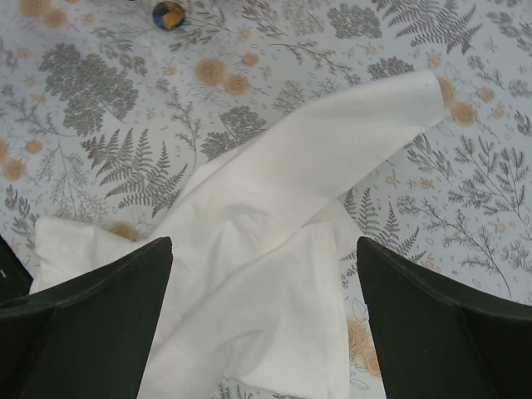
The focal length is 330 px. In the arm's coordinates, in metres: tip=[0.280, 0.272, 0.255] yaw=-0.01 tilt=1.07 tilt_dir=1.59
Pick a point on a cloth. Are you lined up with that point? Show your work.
Cloth: at (259, 228)
Going straight down, the gripper lands at: (277, 259)
Gap right in the image ≈ -0.017 m
Gap up in the image ≈ 0.033 m
Image right, in the arm's axes = (cos(yaw), sin(yaw)) = (cos(-0.01), sin(-0.01)) = (1.000, -0.010)
Image up, in the arm's axes = (-sin(yaw), cos(yaw)) = (0.010, 1.000)
Move = gap right · image right + gap up · image up = -0.017 · (1.000, -0.010) + 0.033 · (0.010, 1.000) = (-0.017, 0.033) m
Target = tip + move = (0.280, 0.272) + (-0.017, 0.033) = (0.263, 0.305) m
Length of the move = √((-0.017)² + 0.033²) = 0.037 m
Lined up (within 0.02 m)? 0.037 ≥ 0.02, so no
